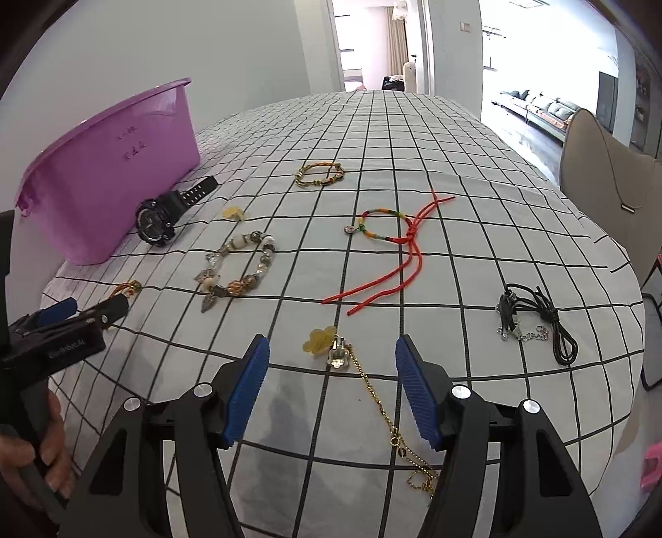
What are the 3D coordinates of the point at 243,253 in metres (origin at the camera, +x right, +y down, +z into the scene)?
(-0.074, -0.024, 0.202)

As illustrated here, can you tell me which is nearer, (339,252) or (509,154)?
(339,252)

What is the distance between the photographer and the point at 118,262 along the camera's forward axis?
234 mm

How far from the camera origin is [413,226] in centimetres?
19.2

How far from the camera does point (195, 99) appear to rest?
2.007 feet

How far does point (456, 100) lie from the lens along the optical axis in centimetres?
149.0

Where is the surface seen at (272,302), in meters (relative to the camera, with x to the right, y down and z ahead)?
(-0.039, 0.013, 0.163)

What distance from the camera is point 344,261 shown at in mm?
179

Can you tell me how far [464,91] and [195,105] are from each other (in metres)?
1.954

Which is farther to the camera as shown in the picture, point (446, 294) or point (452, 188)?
point (452, 188)

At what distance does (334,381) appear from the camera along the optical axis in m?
0.124

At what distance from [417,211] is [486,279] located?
88 millimetres

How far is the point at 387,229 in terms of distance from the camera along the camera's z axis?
19.8 centimetres

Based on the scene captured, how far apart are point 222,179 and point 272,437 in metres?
0.335

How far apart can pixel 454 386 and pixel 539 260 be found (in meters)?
0.161

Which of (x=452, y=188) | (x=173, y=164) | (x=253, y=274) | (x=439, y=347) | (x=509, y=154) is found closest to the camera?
(x=439, y=347)

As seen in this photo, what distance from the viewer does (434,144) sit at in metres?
0.326

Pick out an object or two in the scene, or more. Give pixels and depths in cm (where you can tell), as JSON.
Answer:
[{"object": "red-cord bracelet", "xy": [397, 236]}, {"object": "silver clasp", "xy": [516, 331], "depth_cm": 12.2}, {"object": "checked cloth", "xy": [414, 145], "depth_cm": 32.5}, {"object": "beaded charm bracelet", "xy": [240, 265]}, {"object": "yellow flower pendant", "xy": [319, 341], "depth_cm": 13.0}, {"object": "yellow braided bracelet", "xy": [320, 174]}]
